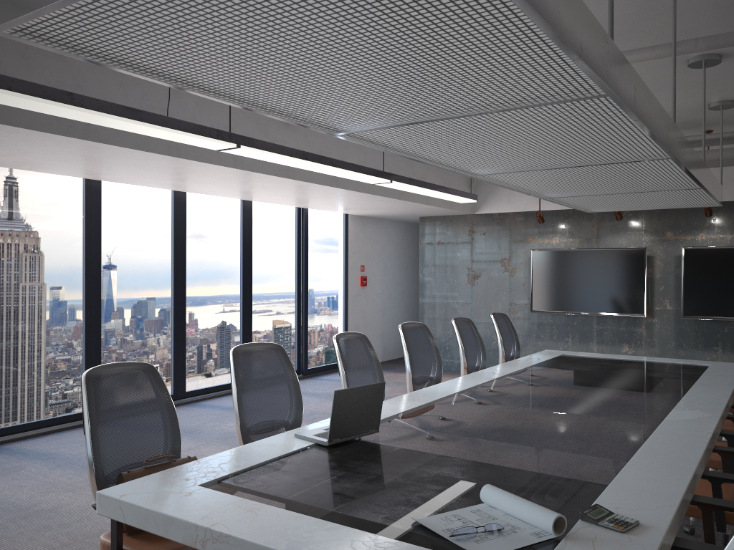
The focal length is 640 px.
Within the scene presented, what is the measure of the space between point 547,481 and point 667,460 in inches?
26.9

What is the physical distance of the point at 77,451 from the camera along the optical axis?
5647 mm

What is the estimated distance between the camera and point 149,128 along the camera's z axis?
376 cm

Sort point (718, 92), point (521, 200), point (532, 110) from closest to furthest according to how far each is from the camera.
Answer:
point (532, 110), point (718, 92), point (521, 200)

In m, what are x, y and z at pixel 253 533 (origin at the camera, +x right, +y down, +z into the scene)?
(-0.37, 0.84, 2.07)

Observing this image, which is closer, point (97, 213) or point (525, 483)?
point (525, 483)

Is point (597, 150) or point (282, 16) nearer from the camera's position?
point (282, 16)

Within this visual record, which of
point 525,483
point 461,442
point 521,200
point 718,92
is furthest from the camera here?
point 521,200

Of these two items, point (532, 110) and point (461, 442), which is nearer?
point (532, 110)

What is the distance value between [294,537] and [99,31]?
5.47 feet

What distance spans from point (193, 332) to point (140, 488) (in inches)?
218

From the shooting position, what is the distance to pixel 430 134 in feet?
10.7

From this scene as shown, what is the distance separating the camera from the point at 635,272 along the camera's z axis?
872 cm

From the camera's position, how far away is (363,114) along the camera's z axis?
2.87 m

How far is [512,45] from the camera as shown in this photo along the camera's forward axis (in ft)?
6.51

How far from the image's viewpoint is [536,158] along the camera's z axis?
3.95m

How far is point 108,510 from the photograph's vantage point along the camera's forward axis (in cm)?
242

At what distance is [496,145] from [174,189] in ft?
15.5

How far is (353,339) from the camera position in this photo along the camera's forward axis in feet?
15.1

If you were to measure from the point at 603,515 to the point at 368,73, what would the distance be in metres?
1.75

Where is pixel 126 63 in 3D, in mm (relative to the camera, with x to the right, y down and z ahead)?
(-820, -722, 2168)

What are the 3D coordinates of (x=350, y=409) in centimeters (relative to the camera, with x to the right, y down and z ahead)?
(-8, 67, 317)

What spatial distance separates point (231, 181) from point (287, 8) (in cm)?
503
